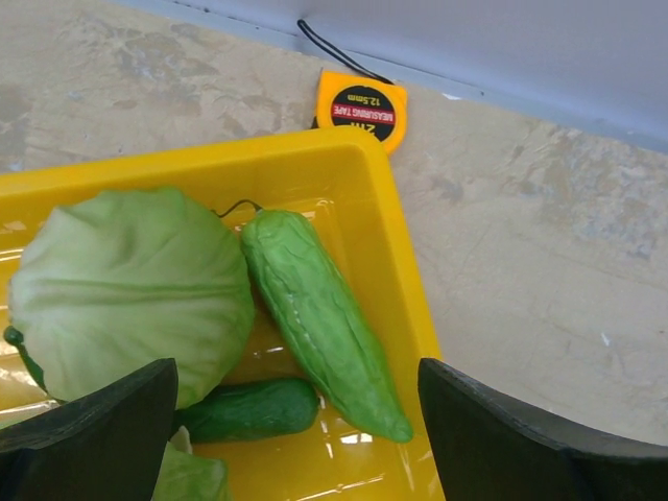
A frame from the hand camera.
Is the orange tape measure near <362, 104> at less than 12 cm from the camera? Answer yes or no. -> No
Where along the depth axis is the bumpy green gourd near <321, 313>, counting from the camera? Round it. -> 22 cm
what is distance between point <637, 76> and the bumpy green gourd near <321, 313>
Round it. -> 26 cm
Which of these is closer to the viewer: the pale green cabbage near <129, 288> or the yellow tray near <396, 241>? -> The pale green cabbage
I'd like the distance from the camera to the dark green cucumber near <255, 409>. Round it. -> 21 cm
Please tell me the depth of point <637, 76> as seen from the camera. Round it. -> 31 cm
